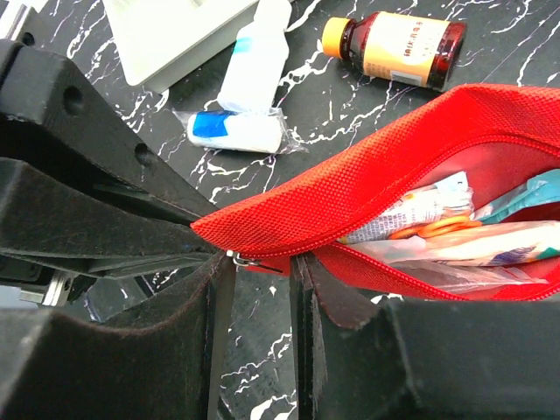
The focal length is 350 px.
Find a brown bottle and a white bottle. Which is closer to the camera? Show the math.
Brown bottle: at (411, 50), depth ≈ 23.2 cm
White bottle: at (261, 50), depth ≈ 27.9 cm
Comparison: 23.2 < 27.9
Closer: brown bottle
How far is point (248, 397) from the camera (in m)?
0.28
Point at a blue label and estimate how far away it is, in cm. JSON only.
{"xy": [208, 124], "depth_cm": 29.8}
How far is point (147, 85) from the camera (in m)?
0.34
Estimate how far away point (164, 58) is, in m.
0.32
